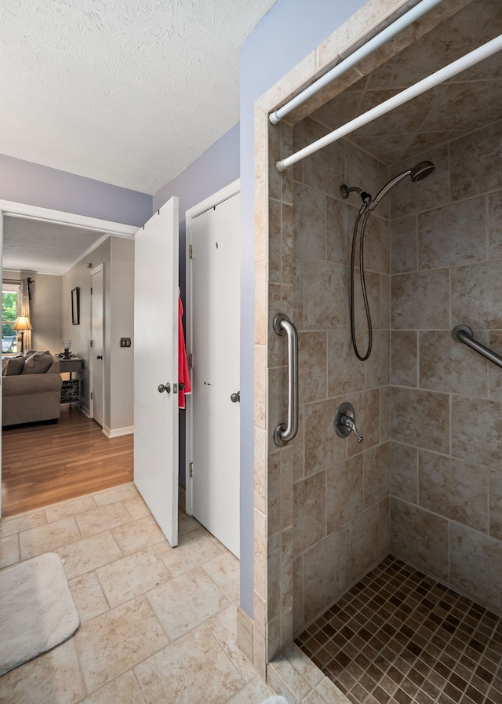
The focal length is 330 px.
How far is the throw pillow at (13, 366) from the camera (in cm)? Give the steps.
Edges: (2, 366), (23, 366)
True size ≈ 27.9 cm
Size in the image = 23 − 2 = 21 px
Distance = focal length × true size ÷ size in the image = 330 × 27.9 ÷ 21 = 438.4 cm
